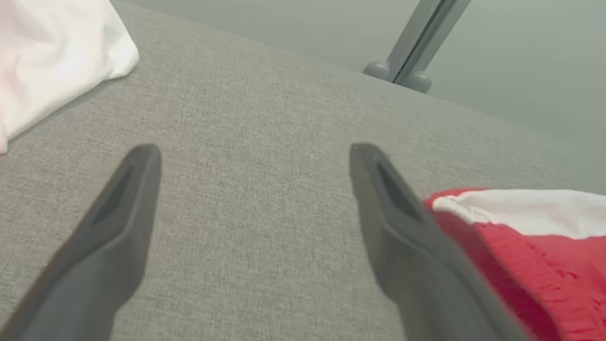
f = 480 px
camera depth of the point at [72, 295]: 8 cm
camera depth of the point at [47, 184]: 21 cm
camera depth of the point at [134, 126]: 25 cm
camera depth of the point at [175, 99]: 28 cm
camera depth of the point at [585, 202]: 32 cm
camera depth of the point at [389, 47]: 72 cm
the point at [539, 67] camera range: 77 cm
